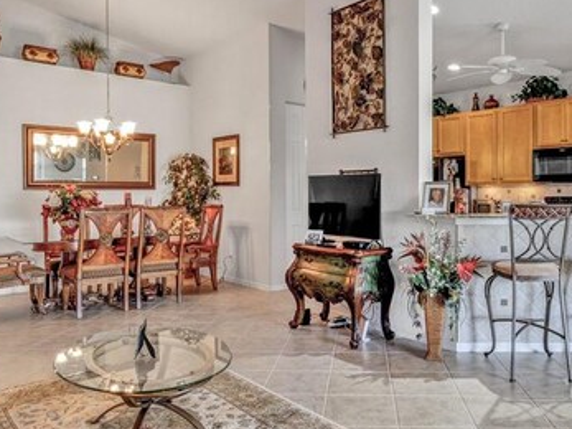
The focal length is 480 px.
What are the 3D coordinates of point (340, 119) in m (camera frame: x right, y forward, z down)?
(0.53, 4.52, -0.90)

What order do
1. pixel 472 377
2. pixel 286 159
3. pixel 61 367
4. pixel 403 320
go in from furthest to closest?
pixel 286 159, pixel 403 320, pixel 472 377, pixel 61 367

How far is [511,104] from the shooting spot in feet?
22.0

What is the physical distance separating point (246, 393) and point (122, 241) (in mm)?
3013

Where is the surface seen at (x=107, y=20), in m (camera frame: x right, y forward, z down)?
(-2.38, 6.92, -2.65)

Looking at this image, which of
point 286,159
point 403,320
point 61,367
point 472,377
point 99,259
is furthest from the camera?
point 286,159

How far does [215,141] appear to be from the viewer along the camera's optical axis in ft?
23.8

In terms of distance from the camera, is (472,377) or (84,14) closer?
(472,377)

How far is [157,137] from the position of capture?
7587 mm

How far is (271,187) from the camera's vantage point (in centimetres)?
616

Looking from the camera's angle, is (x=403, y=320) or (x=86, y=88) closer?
(x=403, y=320)

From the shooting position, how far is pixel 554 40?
5155mm

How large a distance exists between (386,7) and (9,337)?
169 inches

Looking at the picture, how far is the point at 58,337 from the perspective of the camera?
4.44 metres

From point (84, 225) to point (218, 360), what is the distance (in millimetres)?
3126

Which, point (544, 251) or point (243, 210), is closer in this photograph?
point (544, 251)

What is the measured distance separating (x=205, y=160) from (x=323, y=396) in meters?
5.12

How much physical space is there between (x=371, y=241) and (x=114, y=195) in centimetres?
460

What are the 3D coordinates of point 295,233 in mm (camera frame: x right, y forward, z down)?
(161, 6385, 244)

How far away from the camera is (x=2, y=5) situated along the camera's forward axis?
21.7ft

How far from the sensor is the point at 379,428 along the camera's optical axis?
8.11 ft

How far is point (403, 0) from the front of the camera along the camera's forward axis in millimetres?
3871

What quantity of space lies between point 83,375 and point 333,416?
4.17 feet
